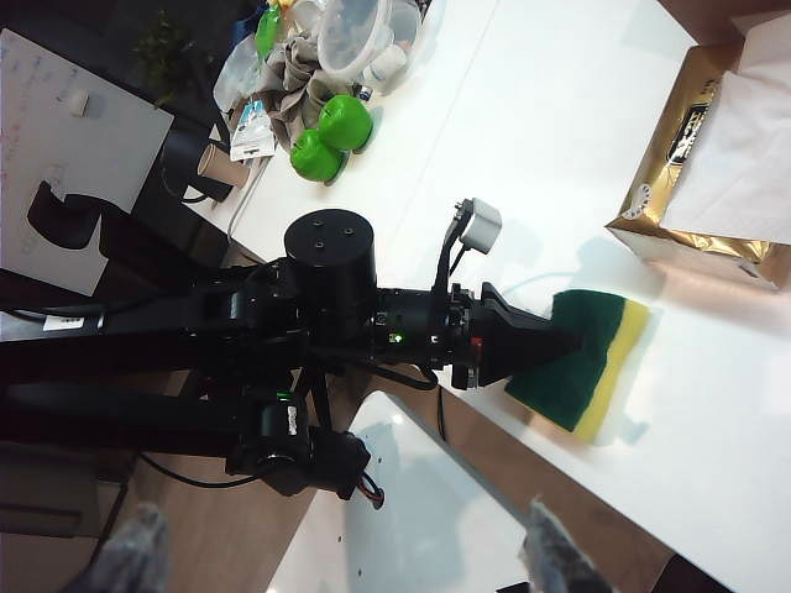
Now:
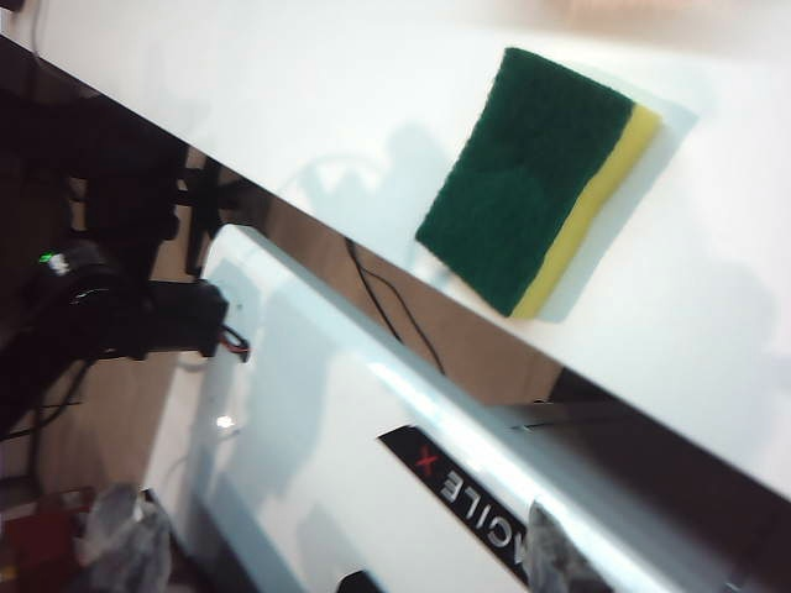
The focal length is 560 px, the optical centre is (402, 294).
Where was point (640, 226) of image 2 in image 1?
[727, 442]
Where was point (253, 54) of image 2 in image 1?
[424, 271]
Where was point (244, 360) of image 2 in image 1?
[376, 507]
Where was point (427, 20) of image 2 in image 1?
[567, 272]
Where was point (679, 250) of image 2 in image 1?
[755, 463]
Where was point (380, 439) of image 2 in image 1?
[497, 591]
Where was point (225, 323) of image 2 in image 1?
[365, 471]
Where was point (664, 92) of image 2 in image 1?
[743, 350]
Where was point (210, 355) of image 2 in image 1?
[347, 497]
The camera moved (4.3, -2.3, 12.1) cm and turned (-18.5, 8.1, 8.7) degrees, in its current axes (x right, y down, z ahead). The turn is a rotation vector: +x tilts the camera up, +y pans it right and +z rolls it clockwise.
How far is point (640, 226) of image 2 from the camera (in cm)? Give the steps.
In image 1: (727, 442)
Lens distortion: small
With the camera's turn undone = (727, 442) rotated by (18.5, -8.1, -8.7) degrees = (627, 214)
Disparity in x = 627 − 640 = -13 px
Pixels from centre = 627 − 402 = 225 px
Depth = (focal length × move right − pixels from centre × move ahead) / disparity = (560 × 4.3 − 225 × 12.1) / (-13) = (2408 − 2722.5) / (-13) = -314.5 / (-13) = 24.2 cm
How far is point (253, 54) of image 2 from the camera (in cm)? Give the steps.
In image 1: (424, 271)
Lens distortion: small
With the camera's turn undone = (424, 271) rotated by (18.5, -8.1, -8.7) degrees = (324, 83)
Disparity in x = 324 − 253 = 71 px
Pixels from centre = 324 − 402 = -78 px
Depth = (focal length × move right − pixels from centre × move ahead) / disparity = (560 × 4.3 − (-78) × 12.1) / 71 = (2408 − (-943.8)) / 71 = 3351.8 / 71 = 47.2 cm
